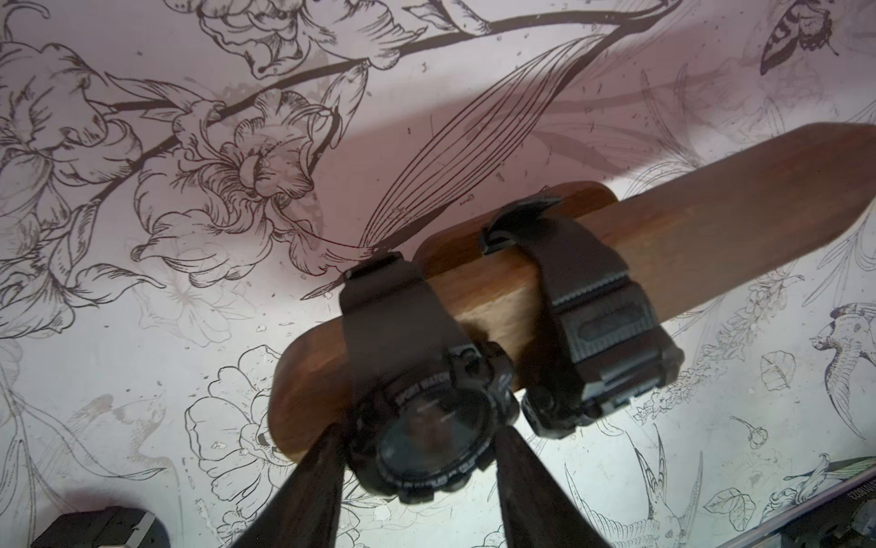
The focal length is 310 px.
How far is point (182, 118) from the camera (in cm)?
14.5
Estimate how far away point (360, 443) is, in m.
0.08
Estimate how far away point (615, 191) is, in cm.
19.7
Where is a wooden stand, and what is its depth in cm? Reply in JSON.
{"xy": [755, 210], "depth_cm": 11.1}
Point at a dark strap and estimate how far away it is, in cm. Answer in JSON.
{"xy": [399, 328], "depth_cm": 8.6}
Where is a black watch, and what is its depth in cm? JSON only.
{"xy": [433, 398], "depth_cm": 7.9}
